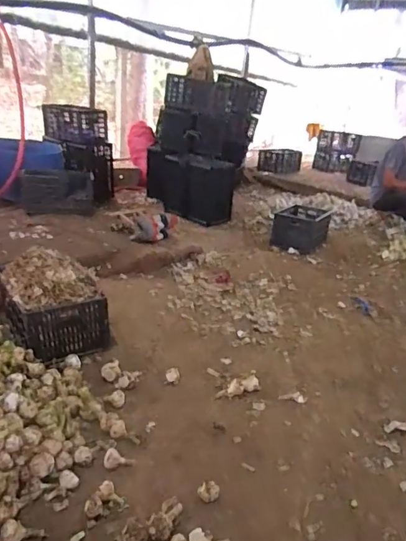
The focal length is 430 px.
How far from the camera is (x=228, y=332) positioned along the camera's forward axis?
2.018 meters

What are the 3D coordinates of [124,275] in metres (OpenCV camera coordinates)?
(-0.442, 0.058, 2.477)

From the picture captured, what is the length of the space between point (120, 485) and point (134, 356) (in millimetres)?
693

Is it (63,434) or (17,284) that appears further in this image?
(17,284)

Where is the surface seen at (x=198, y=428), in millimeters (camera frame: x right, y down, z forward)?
(-16, 547, 1406)

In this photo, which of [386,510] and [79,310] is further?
[79,310]

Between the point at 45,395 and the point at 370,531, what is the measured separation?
108.0cm

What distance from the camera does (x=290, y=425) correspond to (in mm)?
1455

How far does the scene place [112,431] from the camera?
1.317 meters

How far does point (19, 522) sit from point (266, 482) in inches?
26.37

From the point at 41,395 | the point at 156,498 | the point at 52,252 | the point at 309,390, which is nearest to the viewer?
the point at 156,498

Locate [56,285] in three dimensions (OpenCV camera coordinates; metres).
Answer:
(-0.538, 0.073, 1.627)

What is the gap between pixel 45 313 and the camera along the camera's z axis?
157.8 centimetres

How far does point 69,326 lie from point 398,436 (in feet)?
4.173

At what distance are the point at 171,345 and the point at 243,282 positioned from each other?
0.905m

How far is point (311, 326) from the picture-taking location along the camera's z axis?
2.181 meters

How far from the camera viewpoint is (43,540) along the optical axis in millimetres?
994

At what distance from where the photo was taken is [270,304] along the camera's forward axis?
2399mm

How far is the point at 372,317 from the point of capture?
2385 millimetres

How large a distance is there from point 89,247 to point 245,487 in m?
1.813

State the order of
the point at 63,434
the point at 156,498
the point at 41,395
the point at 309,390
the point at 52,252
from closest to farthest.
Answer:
the point at 156,498
the point at 63,434
the point at 41,395
the point at 309,390
the point at 52,252

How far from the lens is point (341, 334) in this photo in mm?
2139

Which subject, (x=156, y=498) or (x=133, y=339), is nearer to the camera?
(x=156, y=498)
